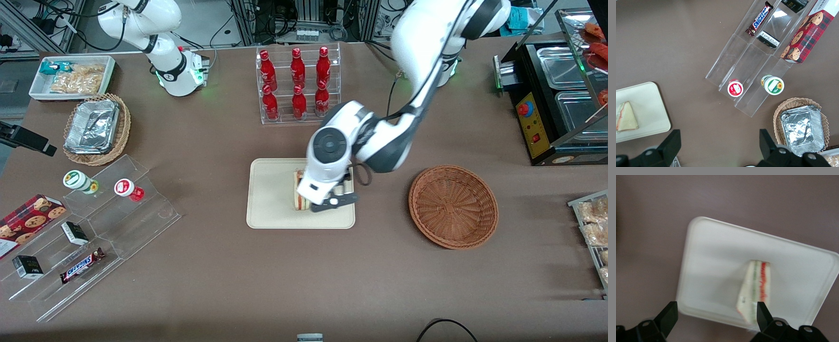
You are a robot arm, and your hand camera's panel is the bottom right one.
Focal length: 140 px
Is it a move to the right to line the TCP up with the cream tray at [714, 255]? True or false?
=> false
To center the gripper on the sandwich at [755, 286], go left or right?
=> right
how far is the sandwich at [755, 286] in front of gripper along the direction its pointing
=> 6.7 inches
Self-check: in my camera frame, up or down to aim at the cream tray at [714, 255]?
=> up
